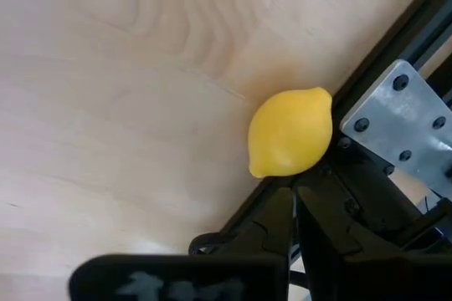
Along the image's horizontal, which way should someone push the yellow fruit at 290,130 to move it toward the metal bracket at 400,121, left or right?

Right

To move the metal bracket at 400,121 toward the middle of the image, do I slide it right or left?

Left

